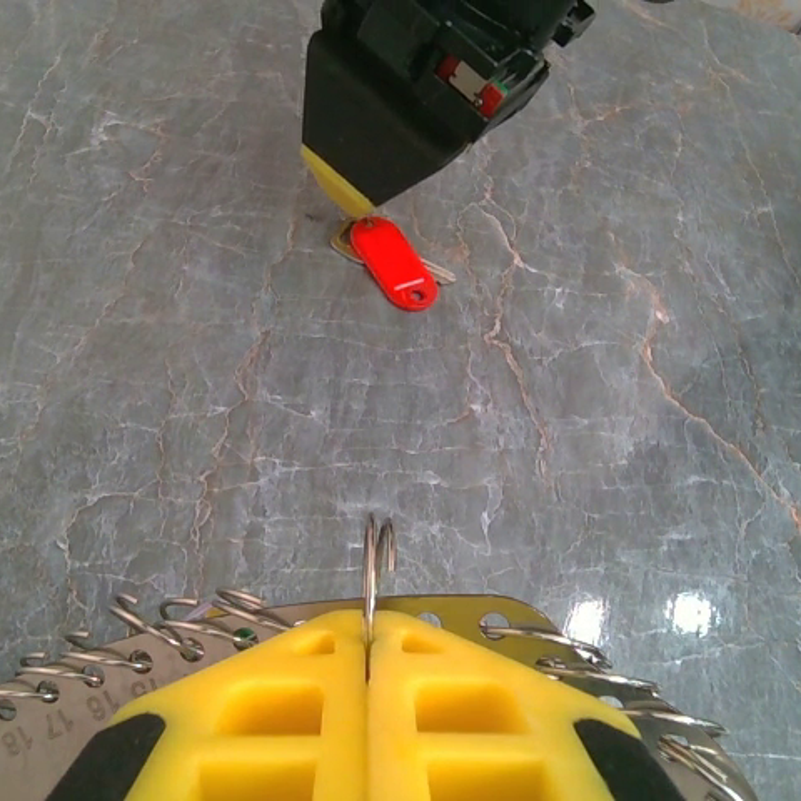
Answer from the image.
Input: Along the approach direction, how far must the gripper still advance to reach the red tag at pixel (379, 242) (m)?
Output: 0.201
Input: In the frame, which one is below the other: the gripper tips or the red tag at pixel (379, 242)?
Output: the gripper tips
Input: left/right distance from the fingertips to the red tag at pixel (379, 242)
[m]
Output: right by 0.004
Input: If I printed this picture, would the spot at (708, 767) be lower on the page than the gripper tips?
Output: yes
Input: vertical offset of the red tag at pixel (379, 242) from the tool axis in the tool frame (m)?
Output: up by 0.014
